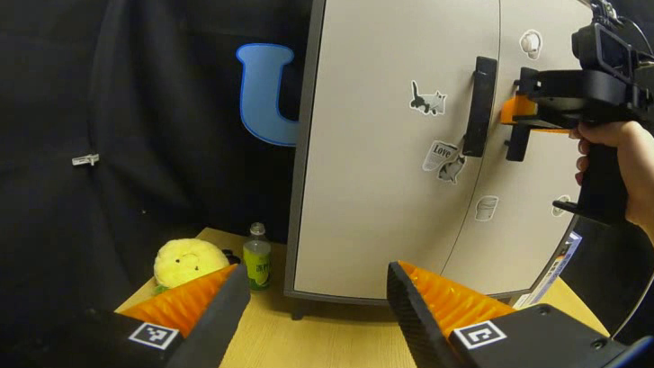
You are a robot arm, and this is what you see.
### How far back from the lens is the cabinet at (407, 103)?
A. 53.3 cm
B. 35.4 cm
B. 35.4 cm

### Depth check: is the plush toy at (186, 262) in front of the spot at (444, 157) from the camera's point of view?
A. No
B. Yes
A. No

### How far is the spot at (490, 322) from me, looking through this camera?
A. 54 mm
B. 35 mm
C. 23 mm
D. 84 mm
D. 84 mm

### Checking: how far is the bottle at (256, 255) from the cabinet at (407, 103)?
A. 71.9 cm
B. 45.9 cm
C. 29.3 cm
B. 45.9 cm

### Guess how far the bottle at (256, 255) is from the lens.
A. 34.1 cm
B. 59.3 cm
B. 59.3 cm

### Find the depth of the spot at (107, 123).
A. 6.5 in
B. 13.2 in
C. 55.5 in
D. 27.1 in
D. 27.1 in

